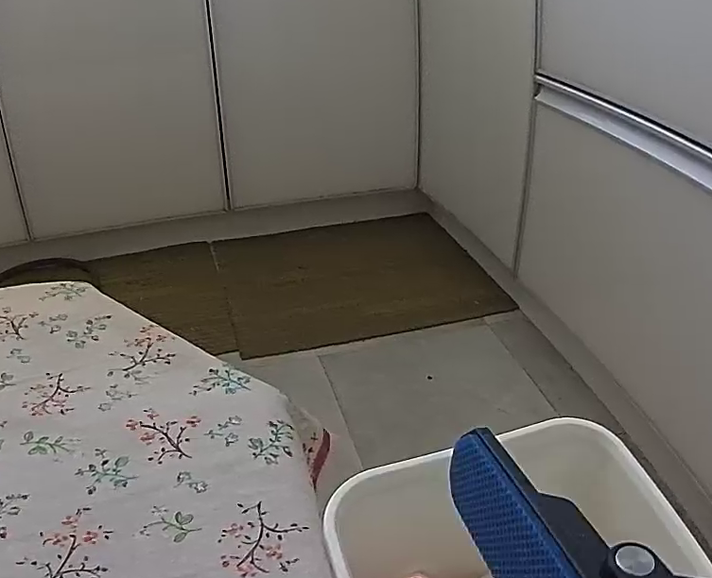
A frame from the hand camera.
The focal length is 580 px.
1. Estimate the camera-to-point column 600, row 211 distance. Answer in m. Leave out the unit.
0.696
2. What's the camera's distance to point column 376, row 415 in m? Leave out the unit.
0.785
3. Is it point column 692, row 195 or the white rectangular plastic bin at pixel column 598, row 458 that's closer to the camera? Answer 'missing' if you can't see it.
white rectangular plastic bin at pixel column 598, row 458
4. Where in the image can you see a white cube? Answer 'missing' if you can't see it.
missing
